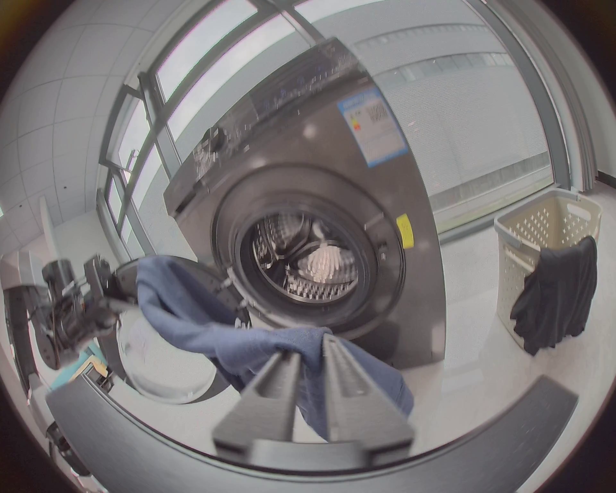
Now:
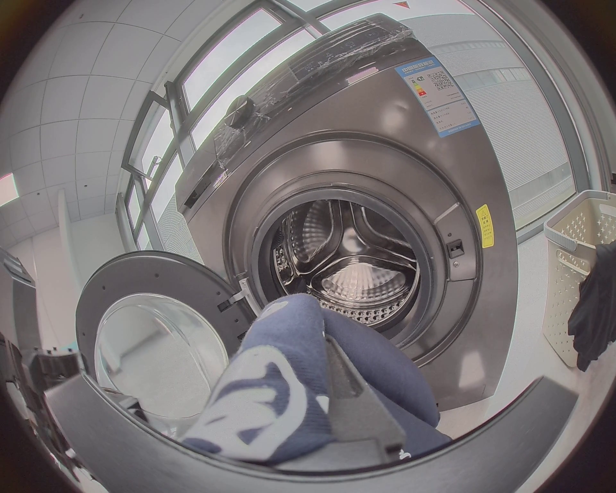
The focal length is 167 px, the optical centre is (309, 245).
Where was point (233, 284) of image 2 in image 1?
[222, 273]
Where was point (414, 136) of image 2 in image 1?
[348, 165]
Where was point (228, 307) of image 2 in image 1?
[220, 291]
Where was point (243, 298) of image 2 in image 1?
[231, 283]
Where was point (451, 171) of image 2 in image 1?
[376, 192]
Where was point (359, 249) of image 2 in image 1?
[327, 236]
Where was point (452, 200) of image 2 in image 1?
[377, 212]
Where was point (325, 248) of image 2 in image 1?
[299, 234]
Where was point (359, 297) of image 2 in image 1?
[330, 274]
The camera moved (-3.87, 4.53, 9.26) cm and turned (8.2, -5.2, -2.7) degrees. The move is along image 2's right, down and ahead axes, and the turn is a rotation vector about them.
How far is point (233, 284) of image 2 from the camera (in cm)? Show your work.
Match in image 1: (222, 273)
Lens distortion: too large to triangulate
Estimated depth ≈ 36.2 cm
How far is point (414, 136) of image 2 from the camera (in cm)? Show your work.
Match in image 1: (348, 165)
Lens distortion: too large to triangulate
Estimated depth ≈ 15.6 cm
